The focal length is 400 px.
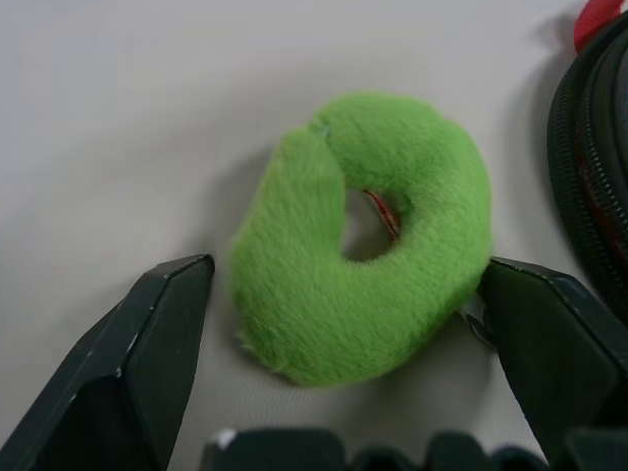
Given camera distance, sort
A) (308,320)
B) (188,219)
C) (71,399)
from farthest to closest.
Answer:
(188,219) → (308,320) → (71,399)

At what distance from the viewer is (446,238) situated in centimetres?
8.6

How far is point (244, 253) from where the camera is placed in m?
0.082

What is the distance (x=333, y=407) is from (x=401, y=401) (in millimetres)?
16

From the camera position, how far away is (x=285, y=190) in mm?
83

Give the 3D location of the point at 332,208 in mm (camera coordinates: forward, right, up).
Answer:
(85, 4, 6)

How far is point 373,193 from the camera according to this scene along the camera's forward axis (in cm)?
10.9

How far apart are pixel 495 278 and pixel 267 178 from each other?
0.183 ft

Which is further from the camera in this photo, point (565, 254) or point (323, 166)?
point (565, 254)

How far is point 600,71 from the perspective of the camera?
0.376 ft

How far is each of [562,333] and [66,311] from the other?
0.107 m

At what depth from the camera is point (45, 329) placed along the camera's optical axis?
0.311ft

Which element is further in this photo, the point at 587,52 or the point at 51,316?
the point at 587,52

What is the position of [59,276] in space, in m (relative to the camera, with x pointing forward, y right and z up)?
(0.101, -0.065, -0.011)

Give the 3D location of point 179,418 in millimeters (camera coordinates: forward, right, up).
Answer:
(75, -25, -35)

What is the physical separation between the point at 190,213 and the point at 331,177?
47 millimetres

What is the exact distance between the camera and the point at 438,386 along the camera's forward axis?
9.6cm

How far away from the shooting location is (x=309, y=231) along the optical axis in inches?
3.25

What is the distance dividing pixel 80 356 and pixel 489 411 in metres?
0.087

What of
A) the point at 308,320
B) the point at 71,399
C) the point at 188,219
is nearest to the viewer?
the point at 71,399

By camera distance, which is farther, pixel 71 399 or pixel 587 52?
pixel 587 52

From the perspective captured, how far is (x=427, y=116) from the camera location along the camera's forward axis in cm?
9.2

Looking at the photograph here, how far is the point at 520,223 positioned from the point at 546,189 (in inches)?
0.65
